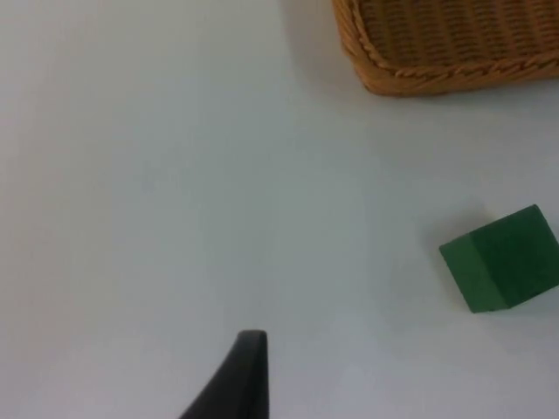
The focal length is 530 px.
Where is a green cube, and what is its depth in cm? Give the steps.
Pixel: (502, 260)
Edge pixels: (488, 224), (524, 301)
Size in pixels = √((524 − 488)² + (301 − 224)²) = 85 px
Physical size ≈ 4.8 cm
Distance = focal length × physical size / size in pixels = 530 × 4.8 / 85 = 29.9 cm
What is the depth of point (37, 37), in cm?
37.3
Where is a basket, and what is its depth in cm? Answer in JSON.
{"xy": [445, 44], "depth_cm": 39.2}
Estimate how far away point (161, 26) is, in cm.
38.5
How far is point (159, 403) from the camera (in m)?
0.321
